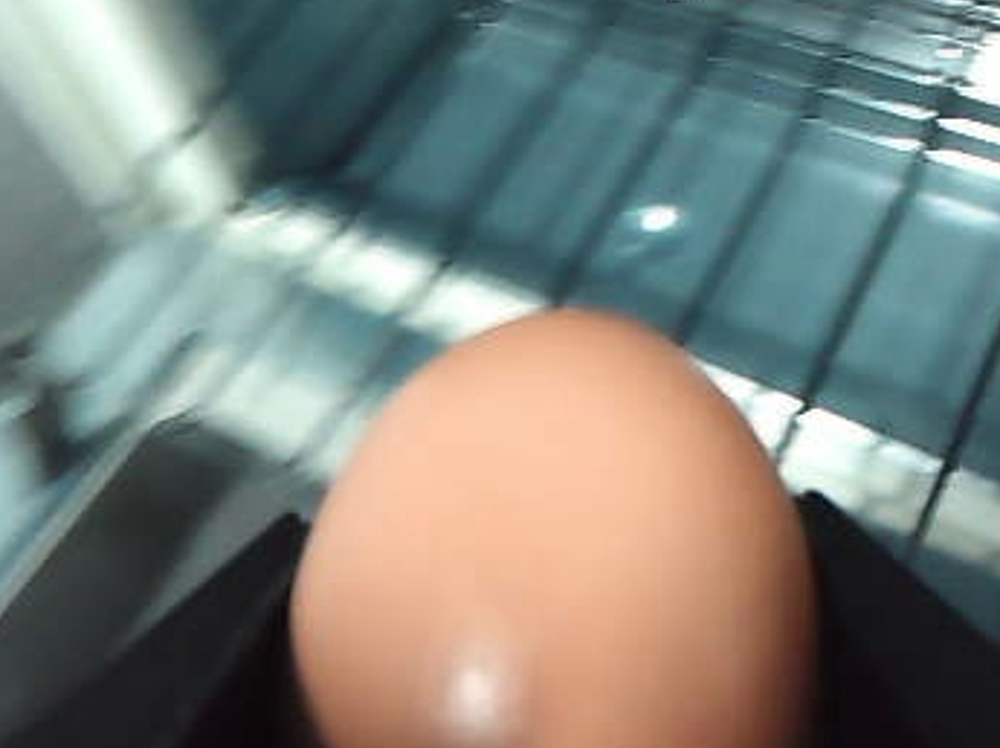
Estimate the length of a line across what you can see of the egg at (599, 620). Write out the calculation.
True span ≈ 3.9 cm
Edges: (291, 620), (813, 620)
Span in the image = 813 - 291 = 522 px
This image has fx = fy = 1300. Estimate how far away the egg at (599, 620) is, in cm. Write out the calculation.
Distance = focal length * true span / span in the image = 1300 * 3.9 / 522 = 9.7 cm
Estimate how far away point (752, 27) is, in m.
0.33
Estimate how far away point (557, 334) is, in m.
0.11
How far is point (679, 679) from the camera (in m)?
0.09
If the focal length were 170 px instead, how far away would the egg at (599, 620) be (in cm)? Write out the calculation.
Distance = focal length * true span / span in the image = 170 * 3.9 / 522 = 1.3 cm
